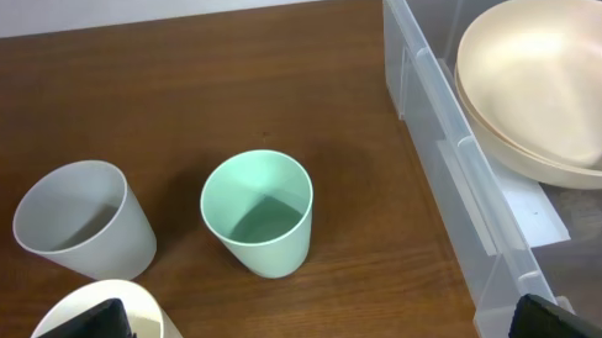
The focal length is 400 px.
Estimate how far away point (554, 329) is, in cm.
7.9
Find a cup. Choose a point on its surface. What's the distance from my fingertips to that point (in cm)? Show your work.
Where the fingertips would meet: at (321, 319), depth ~ 9.5 cm
Cup: at (82, 226), depth ~ 32.8 cm
Ahead = object depth - fingertip depth = 32.8 - 9.5 = 23.3 cm
Right of the fingertips ~ -19.9 cm
Down from the fingertips ~ 0.7 cm
Straight-line distance = sqrt(ahead**2 + right**2 + down**2) = sqrt(23.3**2 + (-19.9)**2 + 0.7**2) = 30.6 cm
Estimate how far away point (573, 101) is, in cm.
39.7
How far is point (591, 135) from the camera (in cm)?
37.7
